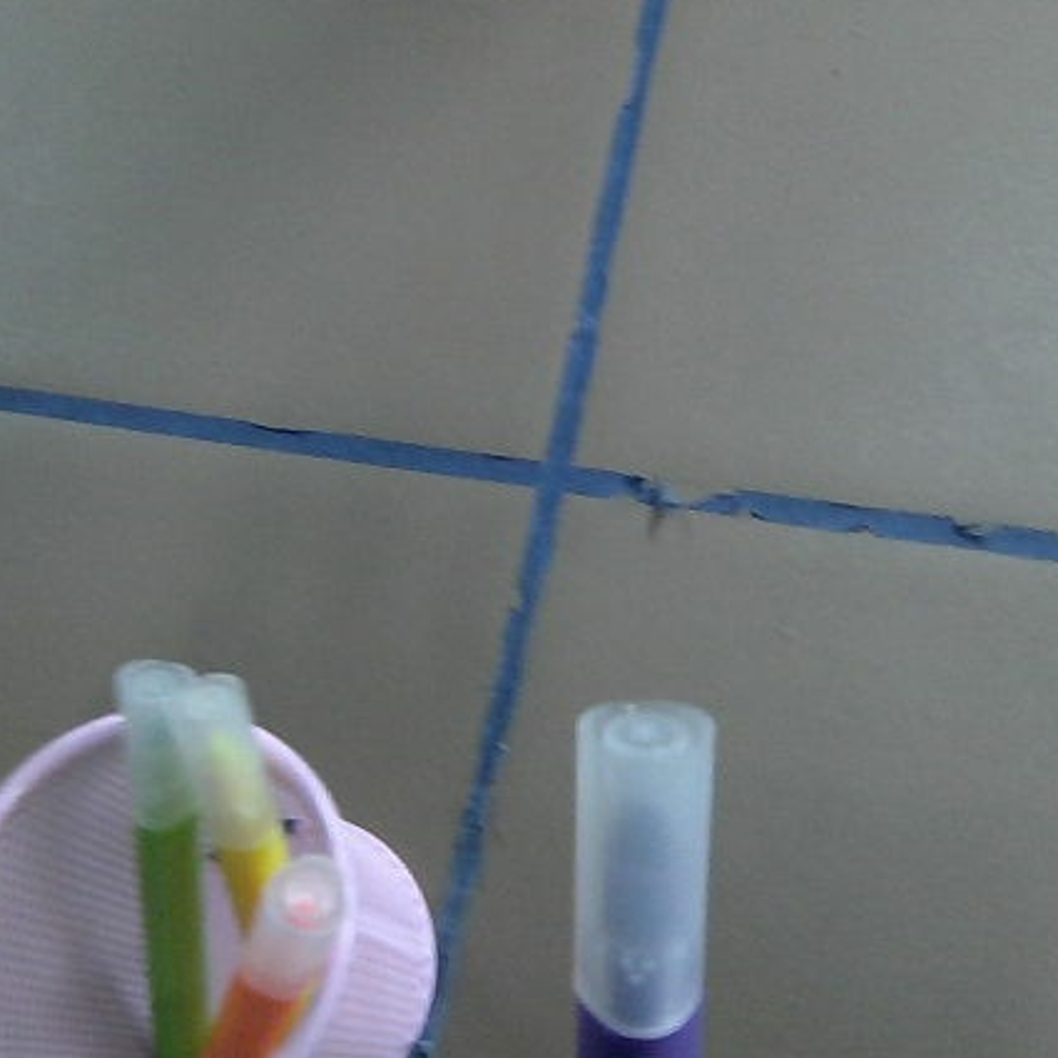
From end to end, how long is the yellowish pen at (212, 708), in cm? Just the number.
5

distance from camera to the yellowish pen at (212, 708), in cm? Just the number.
24

